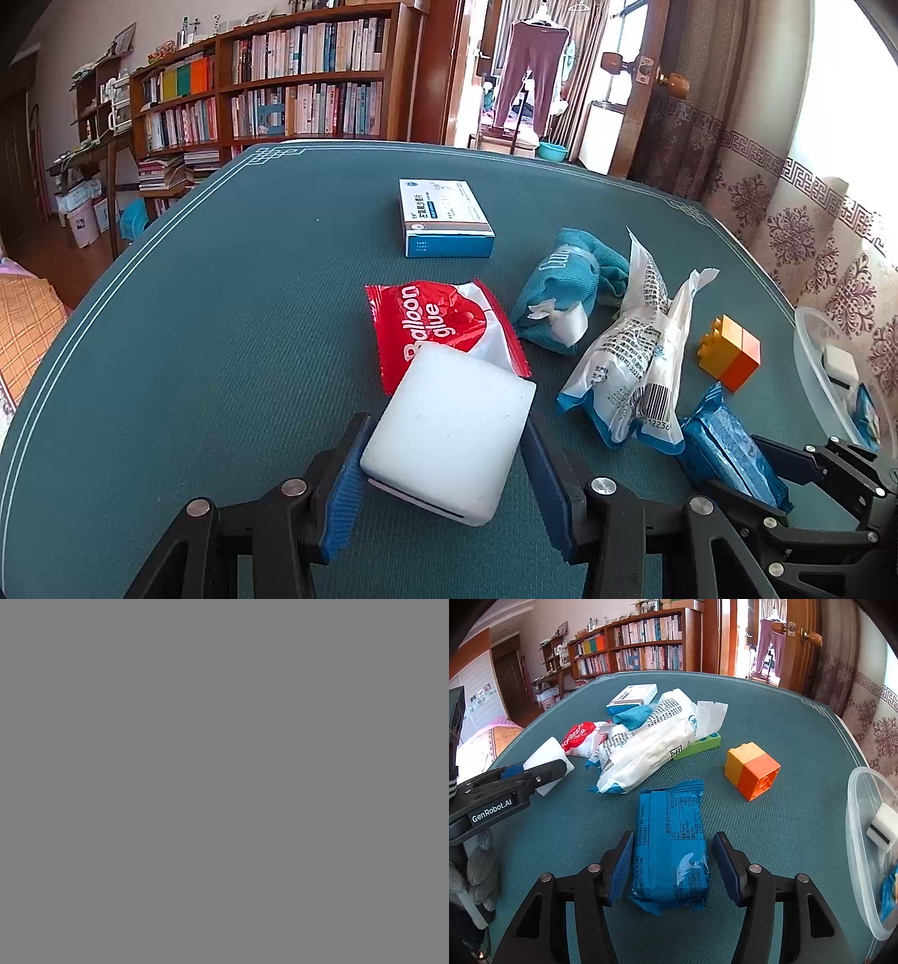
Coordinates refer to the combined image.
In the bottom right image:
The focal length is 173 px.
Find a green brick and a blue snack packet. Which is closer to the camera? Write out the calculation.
Green brick: pixel (701, 745), depth ~ 18.2 cm
Blue snack packet: pixel (671, 846), depth ~ 10.3 cm
Comparison: 10.3 < 18.2
Closer to the camera: blue snack packet
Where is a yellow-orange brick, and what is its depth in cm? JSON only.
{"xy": [753, 770], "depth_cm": 12.7}
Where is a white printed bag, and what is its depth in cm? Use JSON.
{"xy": [651, 740], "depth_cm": 13.7}
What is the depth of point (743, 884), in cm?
6.7
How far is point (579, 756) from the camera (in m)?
0.20
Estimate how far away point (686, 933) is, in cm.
8.3
